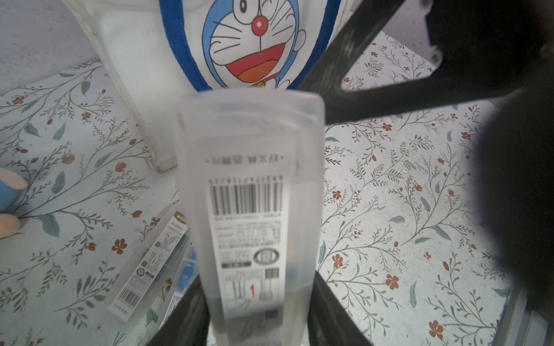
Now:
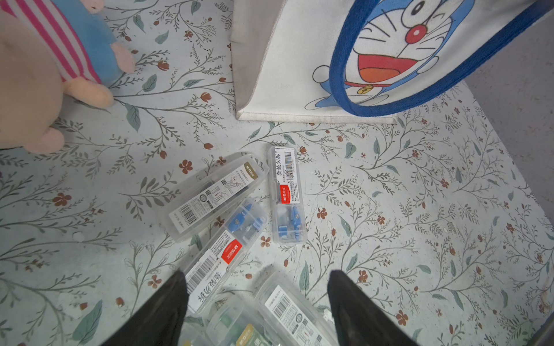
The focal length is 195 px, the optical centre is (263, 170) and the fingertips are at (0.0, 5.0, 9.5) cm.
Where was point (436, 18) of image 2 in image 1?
[266, 5]
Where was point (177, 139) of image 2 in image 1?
[103, 223]
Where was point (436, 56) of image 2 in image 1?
[300, 30]
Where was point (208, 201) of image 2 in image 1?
[146, 272]
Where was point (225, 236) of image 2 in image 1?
[175, 298]
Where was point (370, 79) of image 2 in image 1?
[254, 78]
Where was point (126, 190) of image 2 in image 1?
[62, 304]
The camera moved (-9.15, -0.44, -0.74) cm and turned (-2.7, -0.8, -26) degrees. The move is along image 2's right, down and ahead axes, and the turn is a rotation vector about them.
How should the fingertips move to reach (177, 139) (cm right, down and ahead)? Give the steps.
Match in image 1: (103, 223)
Lens distortion: small
Corrected for the turn = (103, 223) rotated by (2.7, 0.8, 26) degrees = (103, 140)
Parallax in x = 103 − 177 = -74 px
Pixels from centre = 103 − 263 = -160 px
Depth = (focal length × move right − pixels from centre × move ahead) / parallax = (195 × (-9.15) − (-160) × (-0.74)) / (-74) = (-1784.25 − 118.4) / (-74) = -1902.65 / (-74) = 25.7 cm
Right of the camera ≈ -11.3 cm
Down from the camera ≈ -3.8 cm
From the fingertips = (right, down, depth) − fingertips = (-11.3, -3.8, 25.7) − (0.0, 5.0, 9.5) = (-11.3, -8.8, 16.2) cm
Between the fingers? no
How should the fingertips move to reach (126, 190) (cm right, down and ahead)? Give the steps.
Match in image 1: (62, 304)
Lens distortion: small
Corrected for the turn = (62, 304) rotated by (2.7, 0.8, 26) degrees = (36, 193)
Parallax in x = 36 − 126 = -90 px
Pixels from centre = 36 − 263 = -227 px
Depth = (focal length × move right − pixels from centre × move ahead) / parallax = (195 × (-9.15) − (-227) × (-0.74)) / (-90) = (-1784.25 − 167.98) / (-90) = -1952.23 / (-90) = 21.7 cm
Right of the camera = (x − centre x) × depth / focal length = (126 − 263) × 21.7 / 195 = -15.2 cm
Down from the camera = (y − centre y) × depth / focal length = (190 − 170) × 21.7 / 195 = 2.2 cm
From the fingertips = (right, down, depth) − fingertips = (-15.2, 2.2, 21.7) − (0.0, 5.0, 9.5) = (-15.2, -2.8, 12.2) cm
Between the fingers? no
